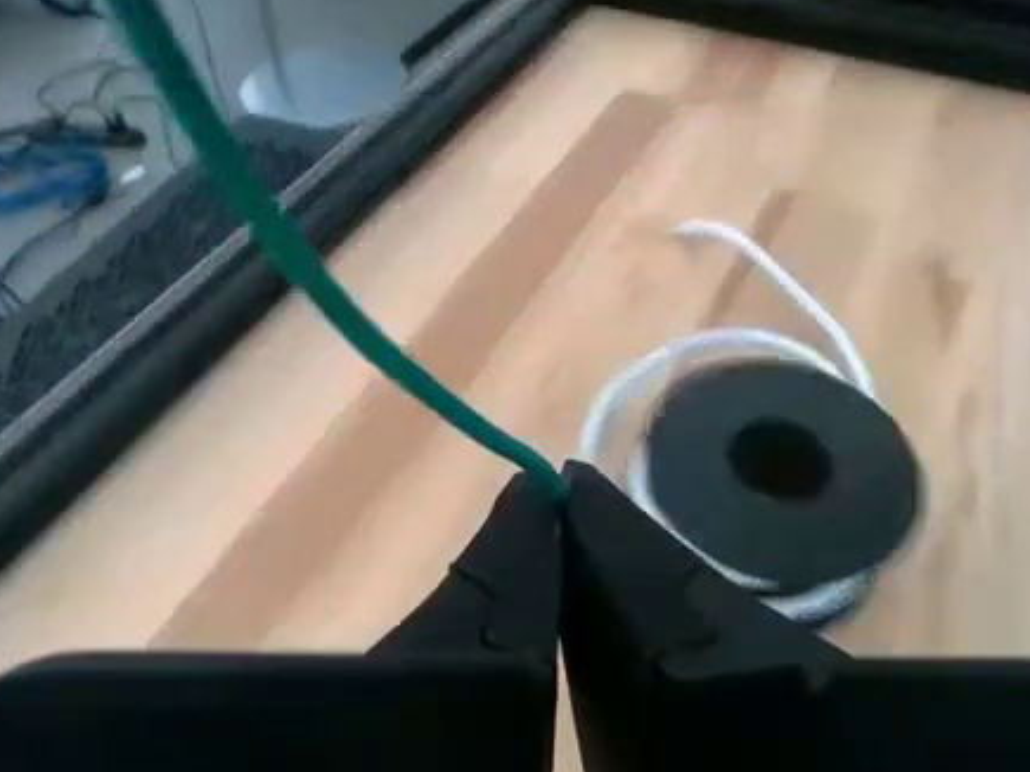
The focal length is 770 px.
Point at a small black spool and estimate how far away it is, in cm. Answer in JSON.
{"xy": [784, 465], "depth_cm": 19.8}
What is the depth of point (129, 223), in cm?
61.3
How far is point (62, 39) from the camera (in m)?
2.051
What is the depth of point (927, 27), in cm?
36.4
